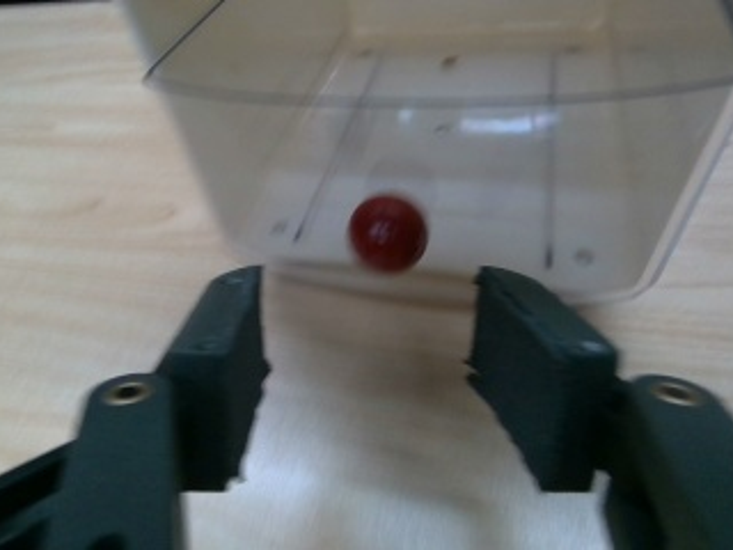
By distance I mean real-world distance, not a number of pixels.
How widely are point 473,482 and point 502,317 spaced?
0.059 meters

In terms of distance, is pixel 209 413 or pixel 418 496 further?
pixel 418 496

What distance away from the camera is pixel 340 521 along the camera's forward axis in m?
0.123

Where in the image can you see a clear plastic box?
[452, 138]

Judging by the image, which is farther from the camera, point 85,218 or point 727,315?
point 85,218

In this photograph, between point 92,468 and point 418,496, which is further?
point 418,496

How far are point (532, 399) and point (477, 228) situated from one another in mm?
112

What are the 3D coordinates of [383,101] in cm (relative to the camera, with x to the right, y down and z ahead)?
(0.8, -8.8, 25.5)

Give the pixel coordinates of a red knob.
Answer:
(390,232)

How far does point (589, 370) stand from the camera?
71 mm

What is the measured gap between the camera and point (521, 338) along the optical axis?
0.082m

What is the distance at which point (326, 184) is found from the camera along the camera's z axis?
21.4 centimetres

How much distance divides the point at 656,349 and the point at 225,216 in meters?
0.158

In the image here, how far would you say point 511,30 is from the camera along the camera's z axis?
282 mm

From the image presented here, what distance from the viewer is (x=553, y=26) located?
278 millimetres

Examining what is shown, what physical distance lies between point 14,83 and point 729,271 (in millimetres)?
405

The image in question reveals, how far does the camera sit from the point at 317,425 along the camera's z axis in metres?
0.140

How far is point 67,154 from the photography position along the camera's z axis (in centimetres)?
25.1

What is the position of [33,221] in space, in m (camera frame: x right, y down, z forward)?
(-0.153, -0.025, 0.216)
